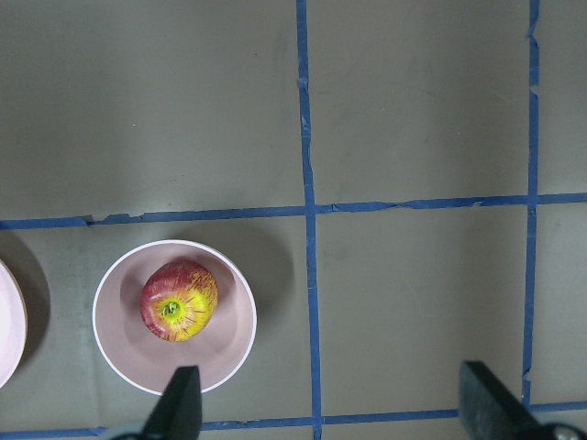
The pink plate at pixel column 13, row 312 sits 43 cm from the gripper's fingertips.
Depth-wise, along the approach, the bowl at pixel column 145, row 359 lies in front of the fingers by 26 cm.
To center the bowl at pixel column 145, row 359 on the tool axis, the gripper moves 16 cm left and 11 cm down.
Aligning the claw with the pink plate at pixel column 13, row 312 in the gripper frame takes 31 cm left and 7 cm down.
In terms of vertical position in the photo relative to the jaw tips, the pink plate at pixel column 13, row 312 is further up.
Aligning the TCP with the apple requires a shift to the left.
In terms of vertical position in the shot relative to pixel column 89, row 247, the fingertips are further down.
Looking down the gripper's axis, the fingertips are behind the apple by 24 cm.
